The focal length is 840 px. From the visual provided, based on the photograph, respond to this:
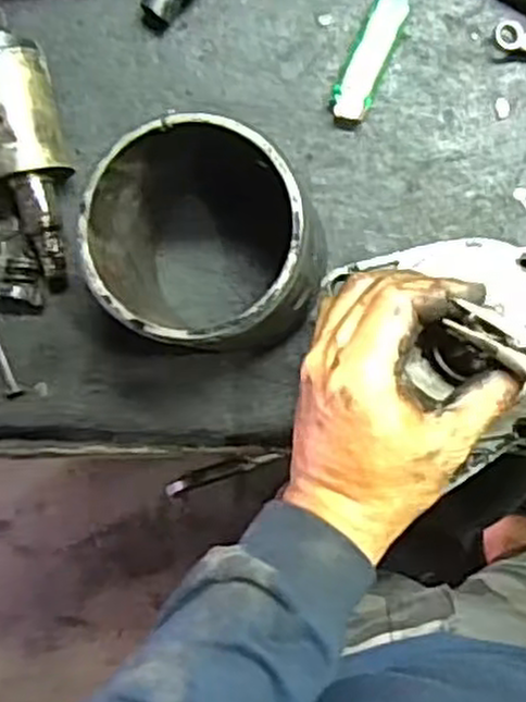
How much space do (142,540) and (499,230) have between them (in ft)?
3.159

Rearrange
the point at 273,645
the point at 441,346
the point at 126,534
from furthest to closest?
the point at 126,534, the point at 441,346, the point at 273,645

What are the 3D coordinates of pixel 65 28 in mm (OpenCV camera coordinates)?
(-117, -196, 516)

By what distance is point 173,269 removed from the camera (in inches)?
20.58

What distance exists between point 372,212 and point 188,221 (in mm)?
114

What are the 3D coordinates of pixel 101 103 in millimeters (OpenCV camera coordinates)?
(-97, -152, 521)

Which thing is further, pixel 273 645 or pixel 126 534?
pixel 126 534

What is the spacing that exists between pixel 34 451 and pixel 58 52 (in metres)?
0.245

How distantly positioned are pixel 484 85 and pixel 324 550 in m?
0.292

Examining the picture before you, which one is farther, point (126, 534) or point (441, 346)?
point (126, 534)

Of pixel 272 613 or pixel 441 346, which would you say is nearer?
pixel 272 613

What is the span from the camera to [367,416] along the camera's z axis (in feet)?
1.174

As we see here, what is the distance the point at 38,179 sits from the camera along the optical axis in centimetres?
49.3

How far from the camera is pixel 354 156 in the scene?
0.499 meters

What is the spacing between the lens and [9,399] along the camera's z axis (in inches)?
20.46

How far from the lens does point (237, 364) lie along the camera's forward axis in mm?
509

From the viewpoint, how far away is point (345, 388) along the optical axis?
1.176 ft

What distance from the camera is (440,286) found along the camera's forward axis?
37.2 cm

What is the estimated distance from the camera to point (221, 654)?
35.3cm

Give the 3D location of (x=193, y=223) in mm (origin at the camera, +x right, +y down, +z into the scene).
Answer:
(-41, -80, 525)

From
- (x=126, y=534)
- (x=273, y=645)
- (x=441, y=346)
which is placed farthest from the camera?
(x=126, y=534)

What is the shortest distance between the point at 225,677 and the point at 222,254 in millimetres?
248

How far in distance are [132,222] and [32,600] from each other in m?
1.076
